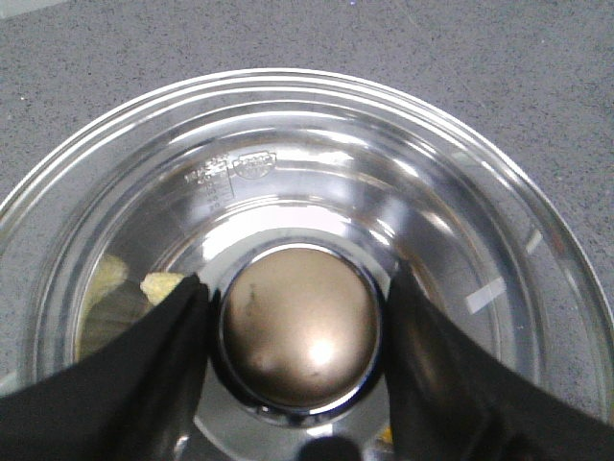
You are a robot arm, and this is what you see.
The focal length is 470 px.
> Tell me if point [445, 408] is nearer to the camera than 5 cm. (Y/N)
N
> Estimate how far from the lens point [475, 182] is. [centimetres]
22.1
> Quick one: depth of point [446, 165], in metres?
0.224
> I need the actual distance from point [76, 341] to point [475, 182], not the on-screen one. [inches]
7.9
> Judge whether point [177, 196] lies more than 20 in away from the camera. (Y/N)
N
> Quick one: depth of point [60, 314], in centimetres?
21.9
